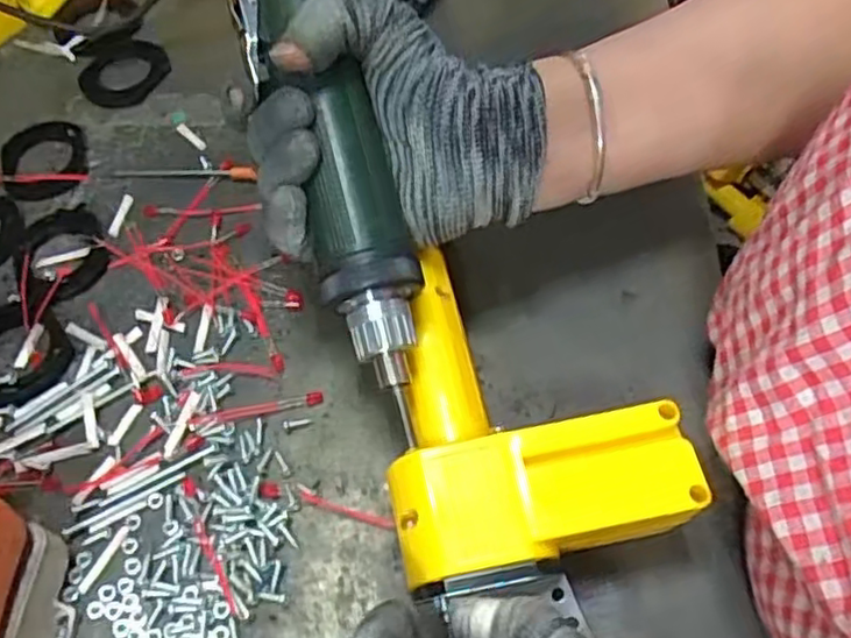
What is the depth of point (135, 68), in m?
0.48
